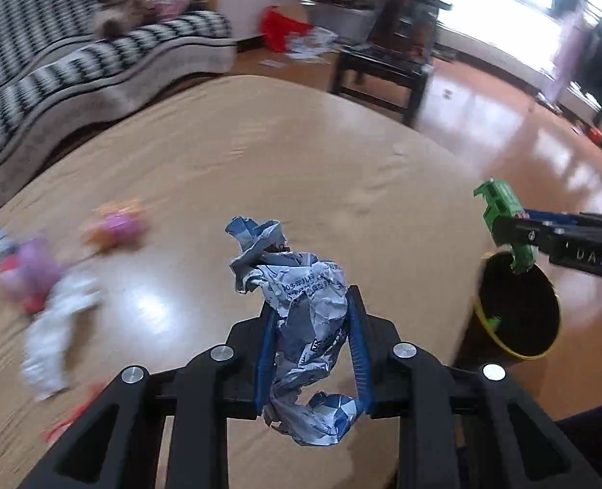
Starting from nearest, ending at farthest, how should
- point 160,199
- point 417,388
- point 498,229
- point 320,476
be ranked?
point 417,388
point 320,476
point 498,229
point 160,199

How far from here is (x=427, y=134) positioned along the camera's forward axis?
1250 mm

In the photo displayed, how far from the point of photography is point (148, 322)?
0.699 feet

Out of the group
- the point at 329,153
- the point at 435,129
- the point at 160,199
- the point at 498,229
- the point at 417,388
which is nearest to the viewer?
the point at 417,388

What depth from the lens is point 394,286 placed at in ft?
0.815

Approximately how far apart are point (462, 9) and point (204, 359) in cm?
342.8

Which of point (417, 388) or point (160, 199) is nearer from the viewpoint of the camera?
point (417, 388)

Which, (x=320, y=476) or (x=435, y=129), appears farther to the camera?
(x=435, y=129)

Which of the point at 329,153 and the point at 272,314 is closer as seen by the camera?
the point at 272,314

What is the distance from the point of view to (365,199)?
31.1cm

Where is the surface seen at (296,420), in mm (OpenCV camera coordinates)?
(-2, 65, 96)

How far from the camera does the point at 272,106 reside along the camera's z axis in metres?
0.422

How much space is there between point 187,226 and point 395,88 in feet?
5.486

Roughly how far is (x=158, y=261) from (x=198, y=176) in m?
0.115

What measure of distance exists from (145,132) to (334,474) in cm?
45.8

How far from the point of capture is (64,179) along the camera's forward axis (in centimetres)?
30.4

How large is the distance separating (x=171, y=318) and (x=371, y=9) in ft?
8.561

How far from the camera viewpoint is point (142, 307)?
0.220 metres

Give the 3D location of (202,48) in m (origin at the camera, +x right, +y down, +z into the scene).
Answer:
(-0.324, -0.620, 0.760)

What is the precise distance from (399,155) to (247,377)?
360mm

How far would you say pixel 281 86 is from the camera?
470 millimetres

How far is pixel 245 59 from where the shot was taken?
167.8cm

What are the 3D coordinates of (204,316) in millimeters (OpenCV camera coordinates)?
(-76, 58, 221)
